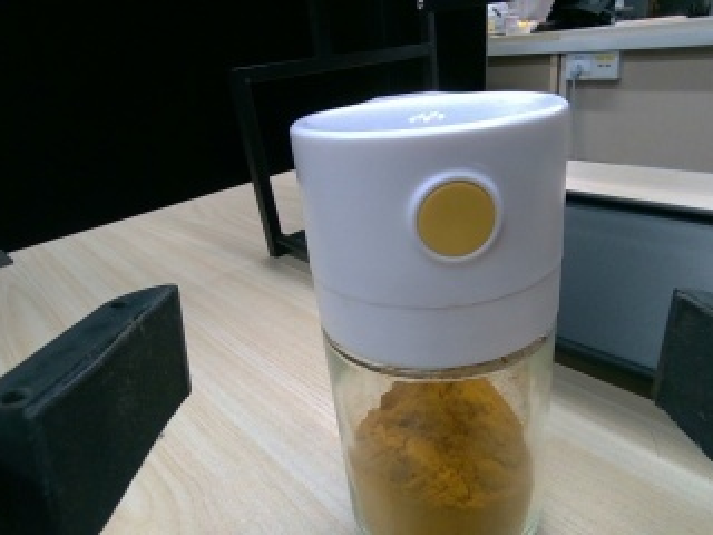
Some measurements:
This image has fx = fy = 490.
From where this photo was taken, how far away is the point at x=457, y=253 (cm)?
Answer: The camera is 8.9cm from the point at x=457, y=253.
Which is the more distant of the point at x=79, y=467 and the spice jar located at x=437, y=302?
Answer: The spice jar located at x=437, y=302 is the more distant one.
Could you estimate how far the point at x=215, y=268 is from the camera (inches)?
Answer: The depth is 14.7in.
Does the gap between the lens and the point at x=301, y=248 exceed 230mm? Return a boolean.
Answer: true
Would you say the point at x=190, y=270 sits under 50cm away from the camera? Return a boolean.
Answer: true
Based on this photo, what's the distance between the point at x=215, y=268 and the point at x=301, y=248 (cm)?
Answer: Looks like 7.1cm.
